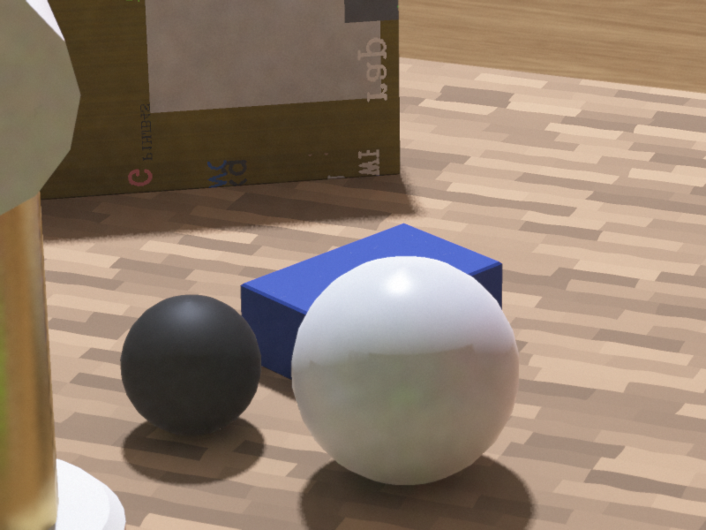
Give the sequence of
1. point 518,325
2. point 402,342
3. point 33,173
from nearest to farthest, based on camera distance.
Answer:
point 33,173, point 402,342, point 518,325

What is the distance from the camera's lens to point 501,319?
86.6 cm

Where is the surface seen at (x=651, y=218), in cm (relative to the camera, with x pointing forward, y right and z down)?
(106.5, 10.6, -1.6)

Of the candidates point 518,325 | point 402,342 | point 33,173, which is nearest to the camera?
point 33,173

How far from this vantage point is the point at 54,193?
108.9 cm

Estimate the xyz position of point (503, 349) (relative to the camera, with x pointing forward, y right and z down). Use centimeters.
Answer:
(86.0, 4.3, 2.4)

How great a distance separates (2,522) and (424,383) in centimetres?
13.5

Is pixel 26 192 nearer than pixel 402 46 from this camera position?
Yes

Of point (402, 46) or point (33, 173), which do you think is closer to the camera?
point (33, 173)

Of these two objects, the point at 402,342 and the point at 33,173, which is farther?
the point at 402,342

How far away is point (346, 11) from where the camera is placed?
107.8 centimetres

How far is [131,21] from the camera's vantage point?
106.7 centimetres

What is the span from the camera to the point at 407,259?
870mm

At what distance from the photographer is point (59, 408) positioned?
0.933 meters

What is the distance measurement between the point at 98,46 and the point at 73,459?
0.216m

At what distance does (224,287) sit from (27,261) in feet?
0.861

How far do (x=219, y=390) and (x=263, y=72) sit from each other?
0.218 meters

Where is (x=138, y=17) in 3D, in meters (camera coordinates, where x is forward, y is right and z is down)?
(1.067, -0.076, -0.088)

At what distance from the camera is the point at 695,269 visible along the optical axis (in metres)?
1.023

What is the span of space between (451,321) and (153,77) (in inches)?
10.28

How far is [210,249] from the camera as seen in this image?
3.431ft

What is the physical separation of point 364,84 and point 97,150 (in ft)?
0.326

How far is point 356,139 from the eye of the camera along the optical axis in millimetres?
1098
